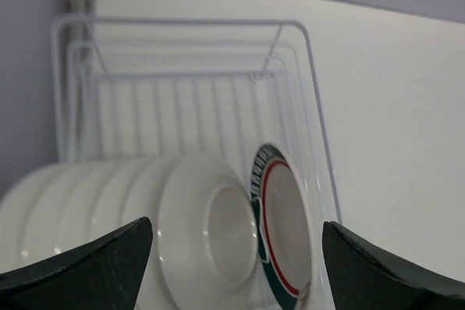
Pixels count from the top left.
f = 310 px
Would the gripper have to move left or right to meet the dish rack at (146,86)? Reply in plain English.
The dish rack? left.

How far is the dish rack in front of your fingers, counting only the direction they point? Reply in plain English.
Looks like 32.8 centimetres.

